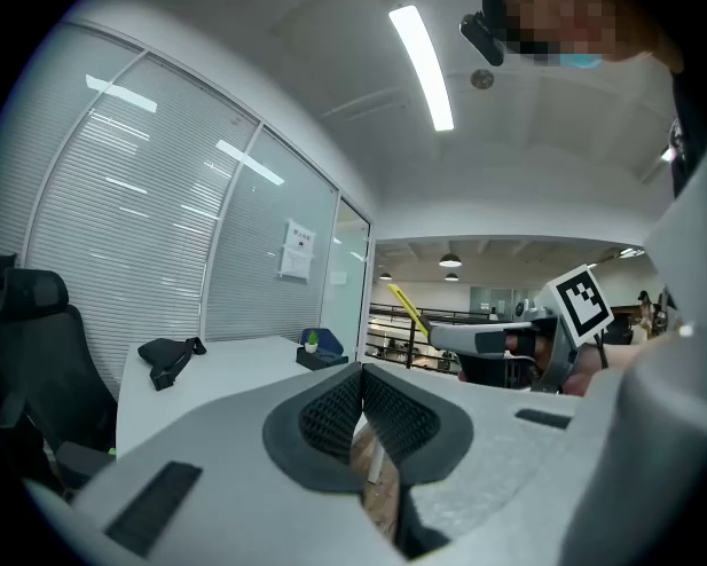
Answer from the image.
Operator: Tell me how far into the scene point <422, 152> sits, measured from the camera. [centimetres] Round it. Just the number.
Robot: 225
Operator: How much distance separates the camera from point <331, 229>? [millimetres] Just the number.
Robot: 1791
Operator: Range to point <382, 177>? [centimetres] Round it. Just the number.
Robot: 280
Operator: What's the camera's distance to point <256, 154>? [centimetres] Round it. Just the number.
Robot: 100
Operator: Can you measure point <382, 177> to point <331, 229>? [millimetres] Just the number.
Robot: 1838
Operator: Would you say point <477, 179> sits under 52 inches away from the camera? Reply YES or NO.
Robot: NO
